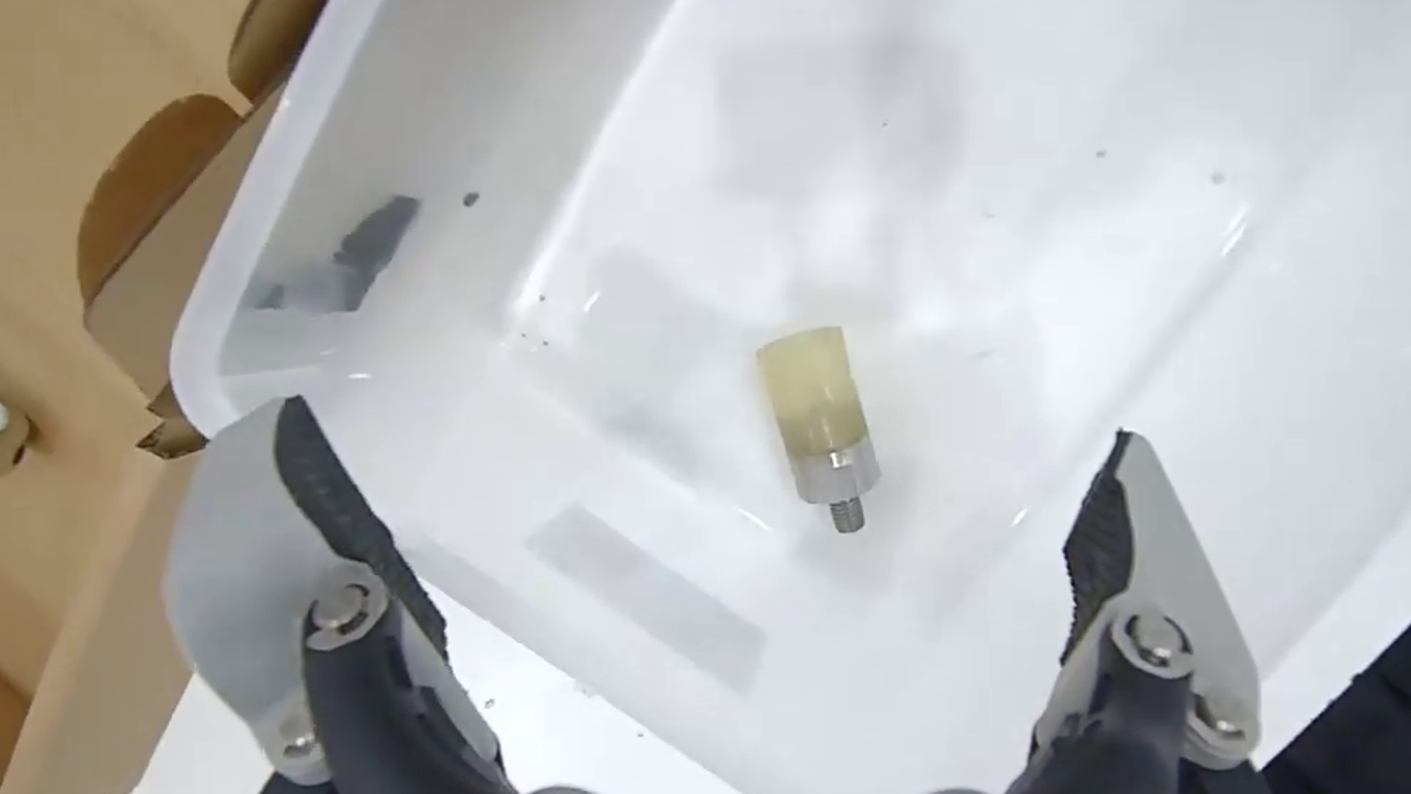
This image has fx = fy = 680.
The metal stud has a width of 0.024 metres.
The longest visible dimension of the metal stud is 0.061 metres.
